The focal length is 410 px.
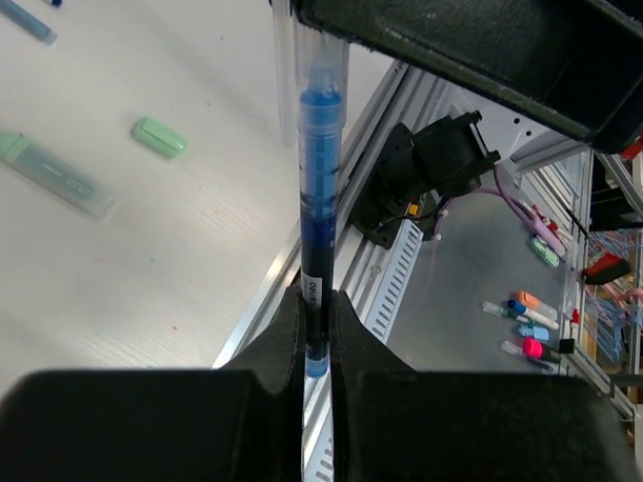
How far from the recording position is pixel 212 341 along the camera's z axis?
370mm

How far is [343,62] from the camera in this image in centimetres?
8.0

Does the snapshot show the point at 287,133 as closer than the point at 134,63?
No

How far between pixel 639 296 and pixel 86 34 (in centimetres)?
242.9

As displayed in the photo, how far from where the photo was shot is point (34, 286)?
11.89 inches

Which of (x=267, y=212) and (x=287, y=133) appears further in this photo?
(x=287, y=133)

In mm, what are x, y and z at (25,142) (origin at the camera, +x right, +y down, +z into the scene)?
(-227, -75, 315)

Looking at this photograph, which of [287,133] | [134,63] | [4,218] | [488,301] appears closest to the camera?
[4,218]

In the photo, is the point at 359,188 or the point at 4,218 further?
the point at 359,188

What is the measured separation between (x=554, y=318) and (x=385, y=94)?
0.49 meters

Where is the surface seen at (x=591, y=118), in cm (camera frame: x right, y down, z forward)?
(6.3, -2.9, 9.4)

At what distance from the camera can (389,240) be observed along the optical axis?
52.6cm

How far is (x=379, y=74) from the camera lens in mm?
618

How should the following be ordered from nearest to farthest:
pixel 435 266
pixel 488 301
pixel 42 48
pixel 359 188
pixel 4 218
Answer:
1. pixel 4 218
2. pixel 42 48
3. pixel 359 188
4. pixel 435 266
5. pixel 488 301

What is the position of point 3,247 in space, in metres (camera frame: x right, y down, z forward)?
(-0.230, 0.005, 0.297)

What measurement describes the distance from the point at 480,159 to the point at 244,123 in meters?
0.26

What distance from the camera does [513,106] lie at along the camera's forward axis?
0.09 metres

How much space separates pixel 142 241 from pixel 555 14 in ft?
1.12

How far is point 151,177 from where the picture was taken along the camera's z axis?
373 millimetres

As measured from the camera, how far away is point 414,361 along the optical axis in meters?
0.51

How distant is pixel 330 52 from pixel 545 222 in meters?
0.82

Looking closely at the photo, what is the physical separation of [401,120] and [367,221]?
202 mm

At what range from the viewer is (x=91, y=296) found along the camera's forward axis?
1.057 ft
